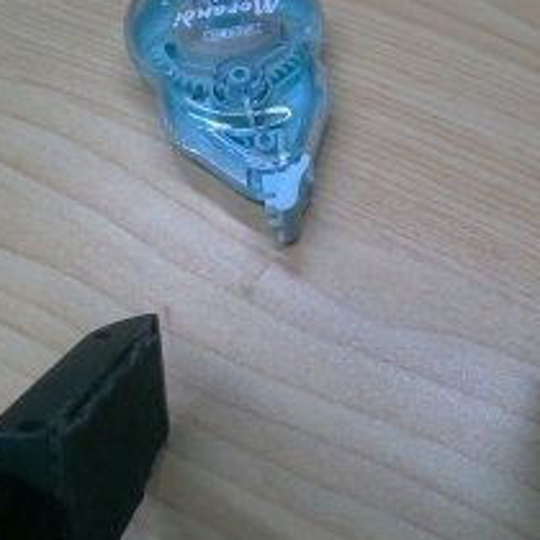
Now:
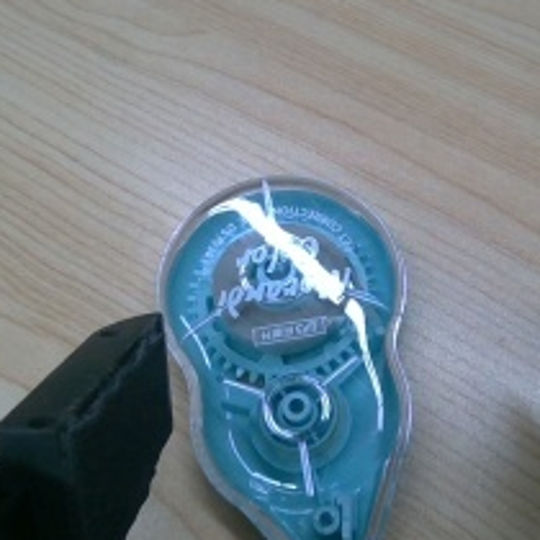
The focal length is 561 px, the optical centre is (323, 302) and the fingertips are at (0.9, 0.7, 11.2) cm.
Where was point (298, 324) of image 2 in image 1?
[239, 28]
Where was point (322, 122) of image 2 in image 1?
out of view
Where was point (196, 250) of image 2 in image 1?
[156, 0]
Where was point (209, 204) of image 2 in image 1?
out of view
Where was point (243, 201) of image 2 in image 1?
out of view
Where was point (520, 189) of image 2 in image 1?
out of view
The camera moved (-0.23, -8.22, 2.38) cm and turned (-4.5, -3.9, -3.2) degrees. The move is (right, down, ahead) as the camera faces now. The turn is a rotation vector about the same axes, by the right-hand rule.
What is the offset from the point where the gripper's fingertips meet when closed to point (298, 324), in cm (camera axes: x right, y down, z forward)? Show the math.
Same point in image 1: (239, 28)
Lens distortion: small
Without the rotation = (239, 28) rotated by (4.5, 3.9, 3.2) degrees = (292, -30)
Disparity in y = -30 - 324 = -354 px
Pixels from centre = -30 - 302 = -332 px
Depth = (focal length * move down - pixels from centre * move ahead) / disparity = (561 * (-8.22) - (-332) * 2.38) / (-354) = (-4611.42 - (-790.16)) / (-354) = -3821.26 / (-354) = 10.8 cm
Right of the camera = (x - centre x) * depth / focal length = (298 - 323) * 10.8 / 561 = -0.5 cm
Down from the camera = (y - centre y) * depth / focal length = (324 - 302) * 10.8 / 561 = 0.4 cm
Offset = (right, down, depth) - fingertips = (-0.5, 0.4, 10.8) - (0.9, 0.7, 11.2) = (-1.4, -0.3, -0.4) cm
Is that point where the fingertips would close? yes
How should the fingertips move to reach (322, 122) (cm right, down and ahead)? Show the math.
Same point in image 1: out of view, so can't triangulate
Depth by eye ≈ 15.0 cm
Right of the camera = (x - centre x) * depth / focal length = (322 - 323) * 15.0 / 561 = 0.0 cm
Down from the camera = (y - centre y) * depth / focal length = (122 - 302) * 15.0 / 561 = -4.8 cm
Offset = (right, down, depth) - fingertips = (0.0, -4.8, 15.0) - (0.9, 0.7, 11.2) = (-0.9, -5.5, 3.8) cm
Is that point where the fingertips would close? no
